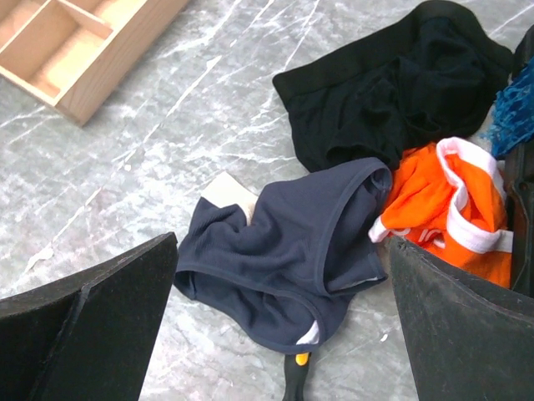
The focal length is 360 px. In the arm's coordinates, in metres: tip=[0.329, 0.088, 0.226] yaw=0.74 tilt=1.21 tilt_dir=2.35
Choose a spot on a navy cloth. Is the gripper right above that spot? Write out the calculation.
Navy cloth: at (278, 271)
Spot straight below the gripper: (306, 285)
Offset right in the picture ≈ -0.025 m
Offset up in the picture ≈ 0.014 m
Picture right, in the arm's axes = (cos(yaw), sin(yaw)) = (cos(0.74), sin(0.74)) = (0.738, 0.674)
Picture up, in the arm's axes = (-sin(yaw), cos(yaw)) = (-0.674, 0.738)
Move = offset right * picture right + offset up * picture up = -0.025 * (0.738, 0.674) + 0.014 * (-0.674, 0.738) = (-0.028, -0.007) m
Goal = tip + move = (0.329, 0.088) + (-0.028, -0.007) = (0.301, 0.081) m
Distance to move = sqrt((-0.028)^2 + (-0.007)^2) = 0.029 m
Lined up (within 0.02 m)? 0.029 >= 0.02, so no
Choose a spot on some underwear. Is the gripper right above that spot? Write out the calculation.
Underwear: at (462, 237)
Spot straight below the gripper: (306, 285)
Offset right in the picture ≈ 0.117 m
Offset up in the picture ≈ 0.029 m
Picture right, in the arm's axes = (cos(yaw), sin(yaw)) = (cos(0.74), sin(0.74)) = (0.738, 0.674)
Picture up, in the arm's axes = (-sin(yaw), cos(yaw)) = (-0.674, 0.738)
Move = offset right * picture right + offset up * picture up = 0.117 * (0.738, 0.674) + 0.029 * (-0.674, 0.738) = (0.067, 0.100) m
Goal = tip + move = (0.329, 0.088) + (0.067, 0.100) = (0.396, 0.188) m
Distance to move = sqrt(0.067^2 + 0.100^2) = 0.120 m
Lined up (within 0.02 m)? 0.120 >= 0.02, so no
